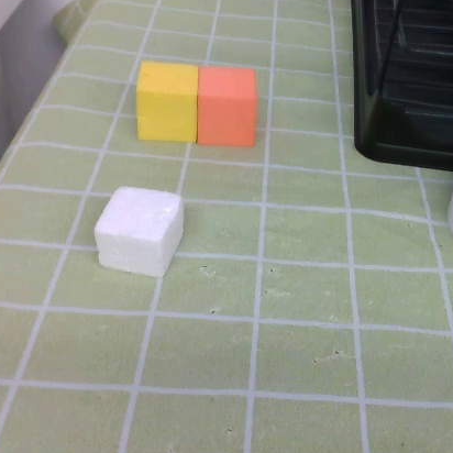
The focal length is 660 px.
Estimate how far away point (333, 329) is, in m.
0.336
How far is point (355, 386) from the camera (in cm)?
31.2
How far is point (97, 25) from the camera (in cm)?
55.2
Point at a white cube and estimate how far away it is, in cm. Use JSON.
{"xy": [140, 228], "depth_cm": 33.4}
